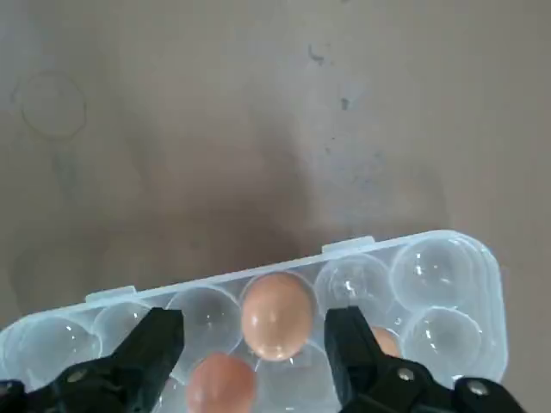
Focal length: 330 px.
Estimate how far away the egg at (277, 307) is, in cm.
18.2
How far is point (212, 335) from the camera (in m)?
0.217
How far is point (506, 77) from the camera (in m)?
0.208
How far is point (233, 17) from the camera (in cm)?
20.4
